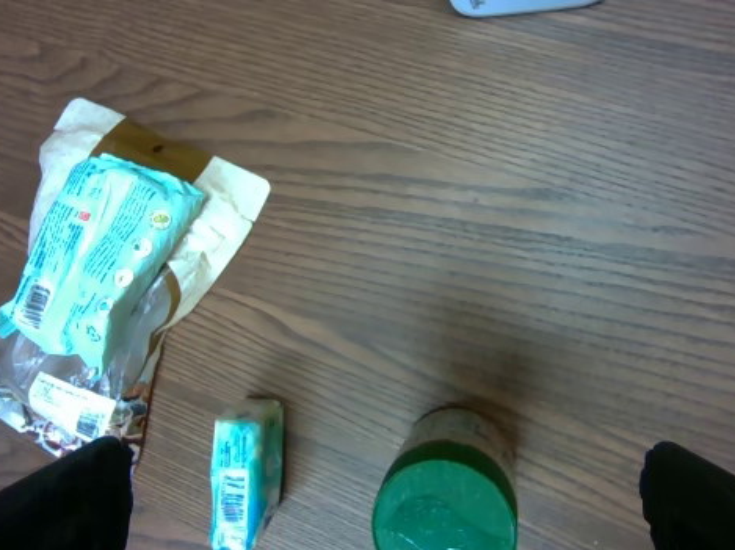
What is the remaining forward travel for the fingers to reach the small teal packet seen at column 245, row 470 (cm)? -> 13.7 cm
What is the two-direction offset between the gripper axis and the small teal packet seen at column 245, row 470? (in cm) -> left: 8.6 cm, then down: 14.0 cm
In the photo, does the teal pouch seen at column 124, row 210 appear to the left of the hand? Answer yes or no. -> yes
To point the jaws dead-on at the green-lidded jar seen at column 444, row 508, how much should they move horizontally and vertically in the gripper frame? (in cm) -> right: 1.9 cm, then down: 11.2 cm
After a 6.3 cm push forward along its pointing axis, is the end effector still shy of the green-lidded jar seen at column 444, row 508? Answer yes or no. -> yes
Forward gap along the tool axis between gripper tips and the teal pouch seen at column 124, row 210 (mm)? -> 211 mm
